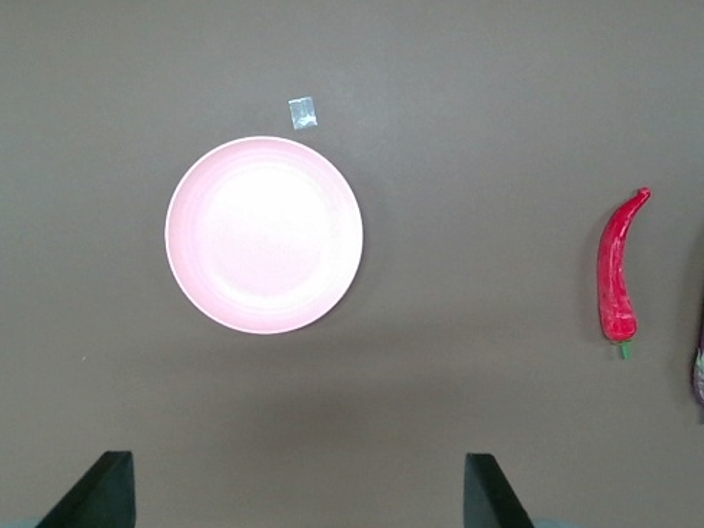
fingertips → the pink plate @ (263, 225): 421 millimeters
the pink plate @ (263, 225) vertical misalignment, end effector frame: up by 55 millimeters
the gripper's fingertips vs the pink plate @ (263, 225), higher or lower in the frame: lower
